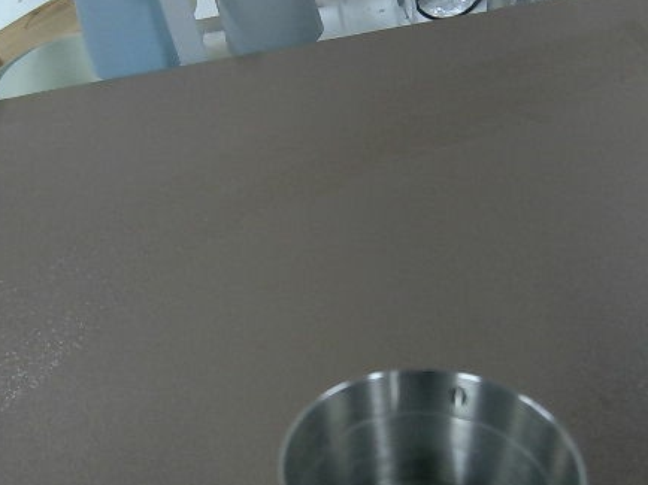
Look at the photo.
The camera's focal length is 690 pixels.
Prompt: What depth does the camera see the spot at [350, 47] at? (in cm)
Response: 46.4cm

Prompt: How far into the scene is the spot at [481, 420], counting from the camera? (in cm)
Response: 20.2cm

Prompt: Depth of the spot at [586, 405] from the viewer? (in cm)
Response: 25.0cm

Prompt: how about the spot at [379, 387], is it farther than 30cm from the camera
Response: no

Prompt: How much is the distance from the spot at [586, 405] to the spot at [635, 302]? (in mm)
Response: 56mm

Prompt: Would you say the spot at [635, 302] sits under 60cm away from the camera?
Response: yes

